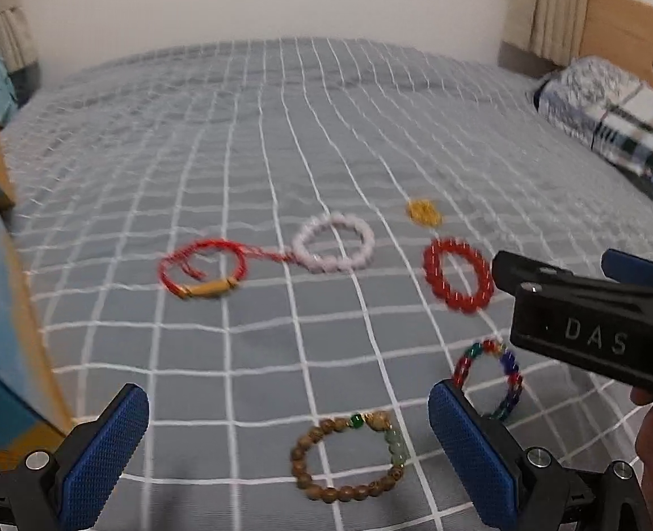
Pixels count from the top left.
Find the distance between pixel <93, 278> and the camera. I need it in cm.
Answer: Roughly 24 centimeters.
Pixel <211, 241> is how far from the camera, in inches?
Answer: It's about 11 inches away.
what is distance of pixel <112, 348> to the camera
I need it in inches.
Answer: Roughly 8 inches.
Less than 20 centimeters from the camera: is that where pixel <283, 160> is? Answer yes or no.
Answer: No.
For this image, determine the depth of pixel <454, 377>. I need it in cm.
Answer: 21 centimeters, roughly.
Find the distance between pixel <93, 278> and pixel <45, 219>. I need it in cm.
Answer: roughly 17 centimeters
